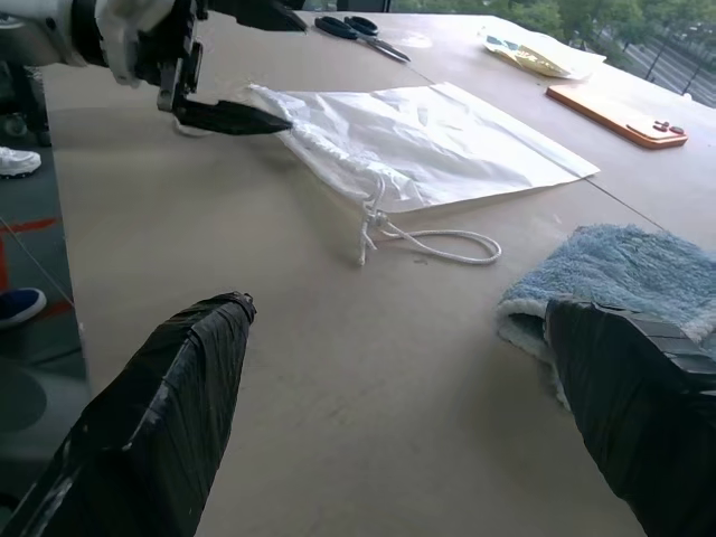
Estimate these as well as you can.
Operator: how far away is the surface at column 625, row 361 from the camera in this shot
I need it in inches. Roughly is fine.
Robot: 3 in
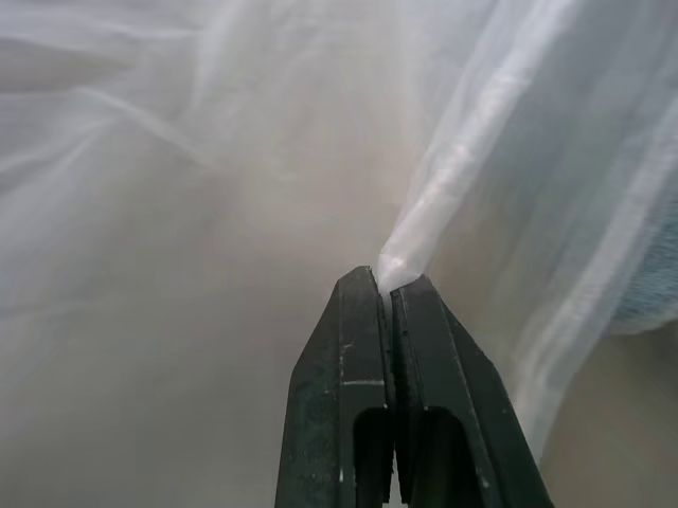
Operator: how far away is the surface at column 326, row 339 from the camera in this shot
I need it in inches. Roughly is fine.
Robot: 3 in
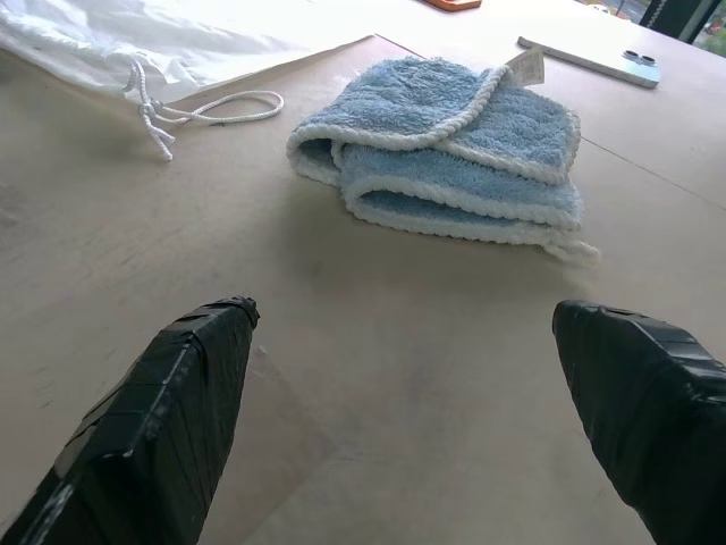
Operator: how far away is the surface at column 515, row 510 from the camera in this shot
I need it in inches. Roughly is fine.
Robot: 5 in
